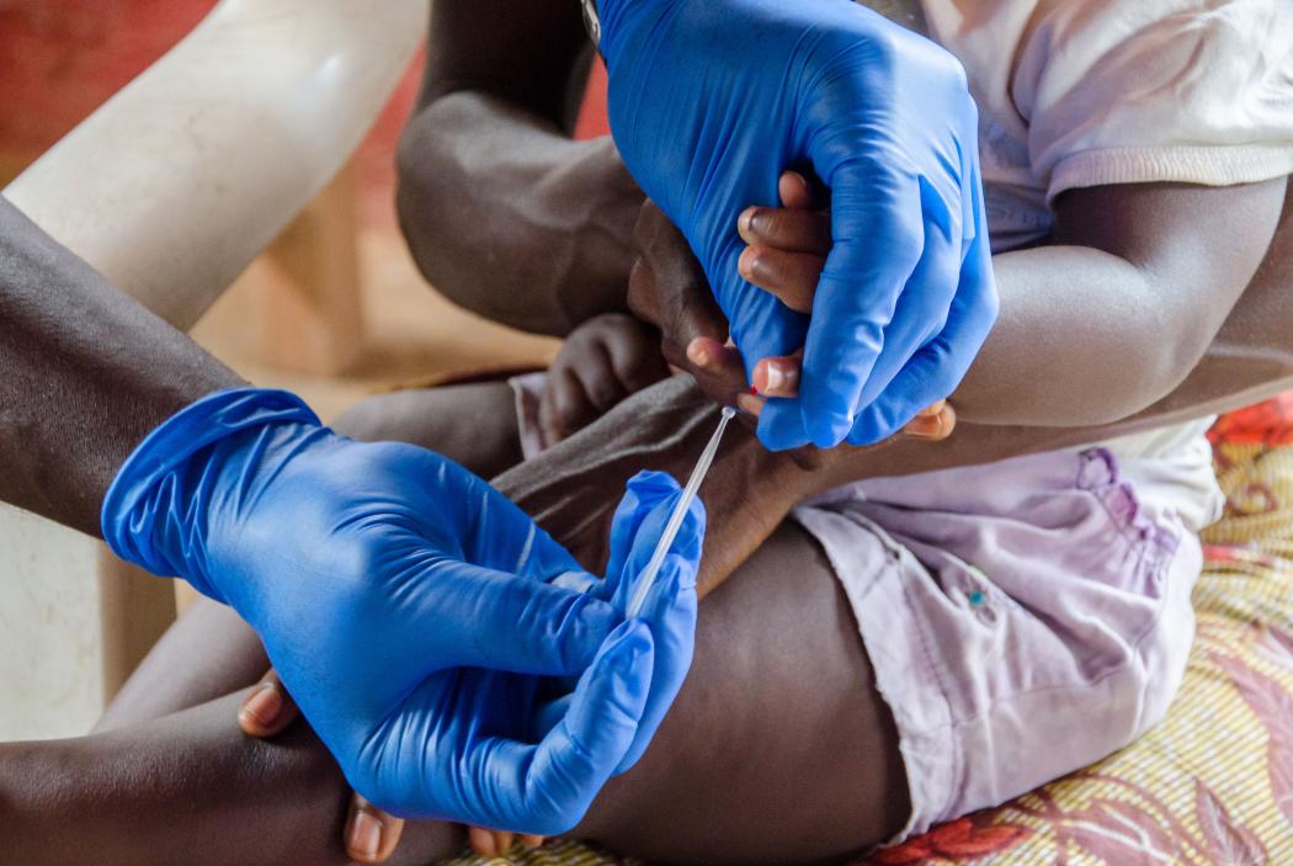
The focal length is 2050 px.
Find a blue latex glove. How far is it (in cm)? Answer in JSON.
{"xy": [404, 611], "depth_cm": 57.1}
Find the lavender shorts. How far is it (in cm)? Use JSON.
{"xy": [1010, 611], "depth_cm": 68.4}
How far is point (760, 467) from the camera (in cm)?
68.2
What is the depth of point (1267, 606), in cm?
76.2
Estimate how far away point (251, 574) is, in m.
0.603
